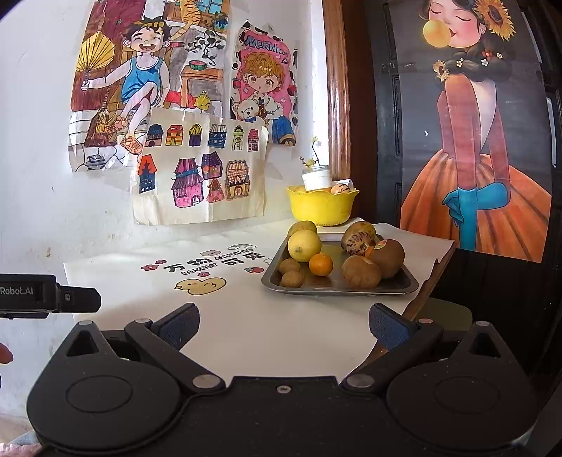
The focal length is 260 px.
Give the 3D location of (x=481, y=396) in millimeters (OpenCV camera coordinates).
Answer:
(47, 37, 41)

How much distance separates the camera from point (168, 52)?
17.58 inches

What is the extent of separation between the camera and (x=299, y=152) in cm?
82.2

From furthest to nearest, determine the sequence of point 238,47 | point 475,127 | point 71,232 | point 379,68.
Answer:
point 379,68 > point 475,127 > point 238,47 > point 71,232

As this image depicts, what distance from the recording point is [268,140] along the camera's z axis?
0.720 metres

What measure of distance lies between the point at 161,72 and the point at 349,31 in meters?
0.681

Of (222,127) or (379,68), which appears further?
(379,68)

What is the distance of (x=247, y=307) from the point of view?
292 mm

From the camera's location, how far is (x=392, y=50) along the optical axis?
0.767 metres

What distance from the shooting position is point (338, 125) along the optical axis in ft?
2.540

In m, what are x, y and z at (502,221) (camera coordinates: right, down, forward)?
(0.760, -0.072, 0.680)

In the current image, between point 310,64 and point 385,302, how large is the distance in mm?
856

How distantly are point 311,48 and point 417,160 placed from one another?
0.566 meters

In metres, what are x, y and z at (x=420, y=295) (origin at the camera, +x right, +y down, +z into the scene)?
(0.187, 0.073, 0.320)

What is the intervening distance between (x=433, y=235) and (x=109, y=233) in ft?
3.285

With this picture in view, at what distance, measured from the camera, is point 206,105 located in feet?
1.830

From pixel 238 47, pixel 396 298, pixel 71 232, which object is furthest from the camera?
pixel 238 47

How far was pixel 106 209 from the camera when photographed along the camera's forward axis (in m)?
0.446

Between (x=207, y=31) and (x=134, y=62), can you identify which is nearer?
(x=134, y=62)

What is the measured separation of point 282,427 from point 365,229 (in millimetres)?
476

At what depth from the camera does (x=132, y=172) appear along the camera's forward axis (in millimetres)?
472

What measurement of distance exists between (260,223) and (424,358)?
70.1 cm

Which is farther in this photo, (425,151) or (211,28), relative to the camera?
(425,151)
